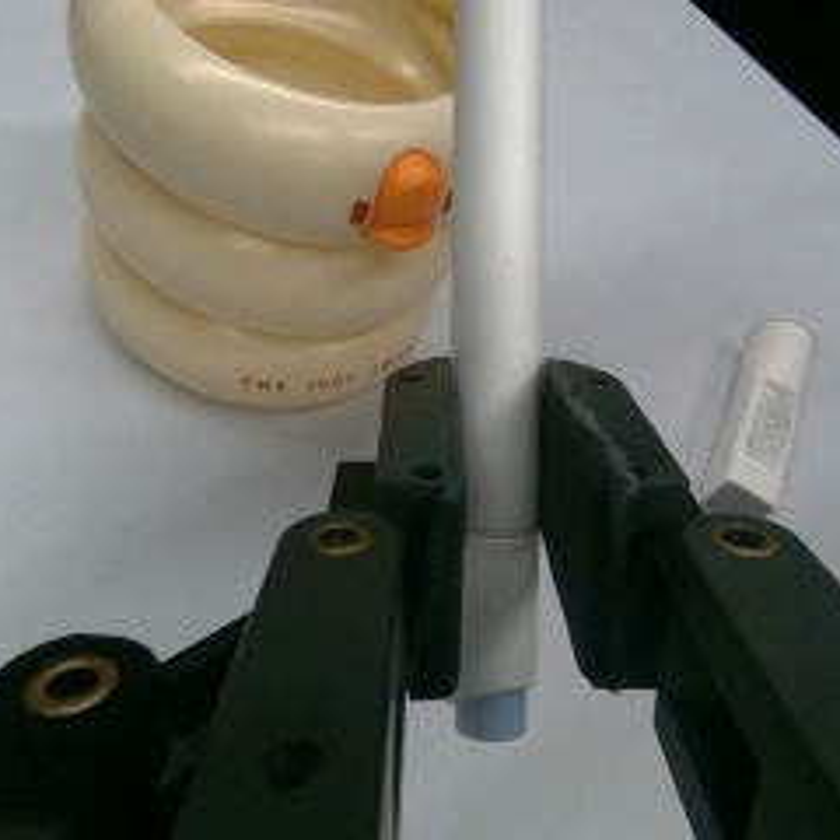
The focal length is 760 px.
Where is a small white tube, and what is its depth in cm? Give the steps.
Position in the image: (740, 481)
Opposite edges: (729, 409), (794, 425)
Apparent size = √((794 - 729)² + (425 - 409)²) = 67 px
True size ≈ 2.2 cm
Distance = focal length · true size / apparent size = 760 · 2.2 / 67 = 25.0 cm
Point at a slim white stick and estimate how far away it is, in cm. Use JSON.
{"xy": [491, 439], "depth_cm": 9.5}
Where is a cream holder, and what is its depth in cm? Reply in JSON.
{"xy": [267, 120], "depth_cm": 14.4}
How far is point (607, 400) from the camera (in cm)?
8.9
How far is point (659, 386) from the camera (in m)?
0.28
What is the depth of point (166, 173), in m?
0.15
